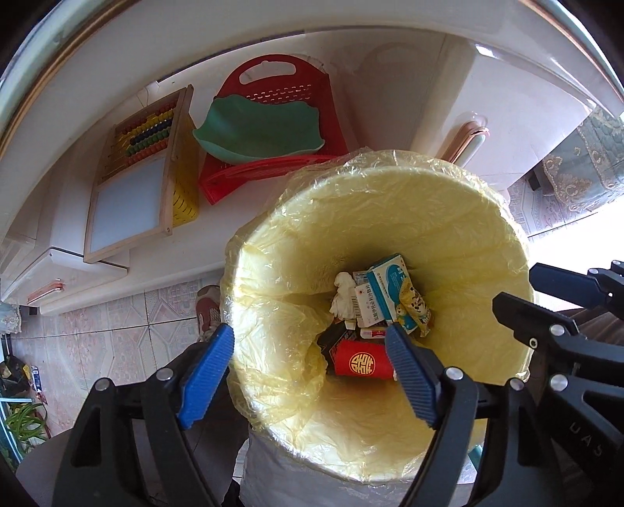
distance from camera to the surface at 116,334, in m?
0.463
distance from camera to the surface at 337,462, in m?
0.130
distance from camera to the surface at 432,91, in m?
0.128
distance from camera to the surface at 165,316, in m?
0.460
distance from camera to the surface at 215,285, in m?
0.419
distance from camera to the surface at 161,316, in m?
0.461
